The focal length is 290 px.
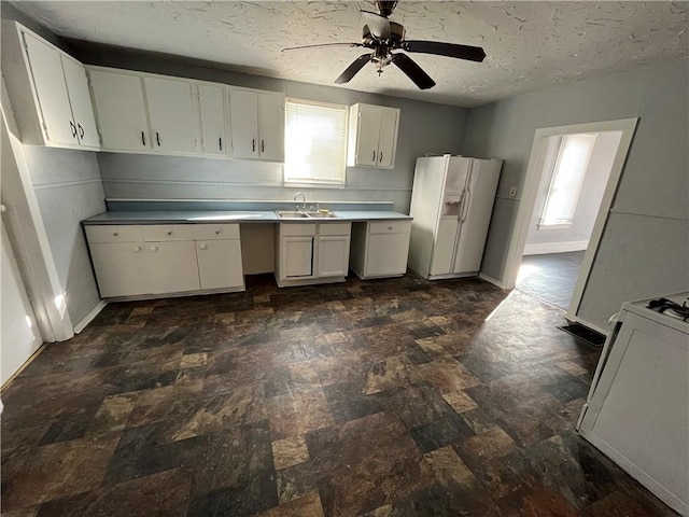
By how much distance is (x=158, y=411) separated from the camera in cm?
178

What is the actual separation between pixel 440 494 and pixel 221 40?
11.6 feet

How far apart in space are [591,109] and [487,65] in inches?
48.7

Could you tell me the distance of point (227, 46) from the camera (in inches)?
101

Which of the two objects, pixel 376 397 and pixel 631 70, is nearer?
pixel 376 397

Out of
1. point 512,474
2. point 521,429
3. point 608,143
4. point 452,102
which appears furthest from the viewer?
point 608,143

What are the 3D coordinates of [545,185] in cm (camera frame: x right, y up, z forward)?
(386, 140, 548)

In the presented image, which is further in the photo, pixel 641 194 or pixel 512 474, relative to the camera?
pixel 641 194

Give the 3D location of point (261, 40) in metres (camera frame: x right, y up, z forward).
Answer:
(-0.70, 1.84, 2.40)

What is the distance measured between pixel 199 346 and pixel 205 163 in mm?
2171

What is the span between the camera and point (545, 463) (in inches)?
62.4

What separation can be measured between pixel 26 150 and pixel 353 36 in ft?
8.36

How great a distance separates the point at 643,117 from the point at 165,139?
4.52 meters

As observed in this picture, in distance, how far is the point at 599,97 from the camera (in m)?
2.84

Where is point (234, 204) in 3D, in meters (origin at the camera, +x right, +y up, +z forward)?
(-1.41, 0.70, 3.65)

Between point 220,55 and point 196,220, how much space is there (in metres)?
1.63

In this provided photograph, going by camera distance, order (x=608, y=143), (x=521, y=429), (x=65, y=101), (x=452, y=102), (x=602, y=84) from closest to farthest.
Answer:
(x=521, y=429) < (x=65, y=101) < (x=602, y=84) < (x=452, y=102) < (x=608, y=143)

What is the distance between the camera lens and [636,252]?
8.55 feet

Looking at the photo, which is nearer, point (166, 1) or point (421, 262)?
point (166, 1)

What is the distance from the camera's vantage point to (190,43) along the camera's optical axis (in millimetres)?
2529

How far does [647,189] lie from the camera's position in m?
2.52

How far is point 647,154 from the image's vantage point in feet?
8.21

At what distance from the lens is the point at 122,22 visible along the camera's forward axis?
2.18 metres
